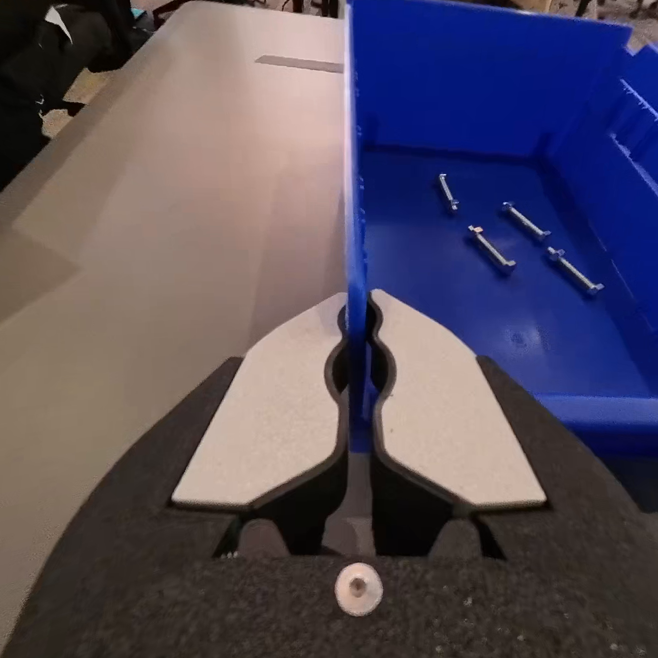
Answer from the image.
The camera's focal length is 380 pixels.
Operator: Camera-to-spot at <189, 481> range? Use a full sentence.
Robot: The spot at <189, 481> sits 0.069 m from the camera.
Operator: If I'm looking through this camera, how far away is the spot at <395, 260>? Use a full sentence.
Robot: In this image, the depth of the spot at <395, 260> is roughly 0.248 m.
Operator: What's the distance to the spot at <159, 51> from the camera position? Use a full sentence.
Robot: The camera is separated from the spot at <159, 51> by 0.426 m.
Operator: So which is further, the spot at <412, 379> or the spot at <444, 141>? Use a full sentence.
Robot: Seen from the camera, of the spot at <412, 379> and the spot at <444, 141> the further one is the spot at <444, 141>.
Operator: I'd like the distance from the camera to the spot at <378, 141>. Use a full sentence.
Robot: The spot at <378, 141> appears at a camera distance of 0.327 m.
Operator: dist the spot at <189, 481> to the spot at <395, 260>? Use a full sentence.
Robot: As the crow flies, the spot at <189, 481> to the spot at <395, 260> is 0.205 m.
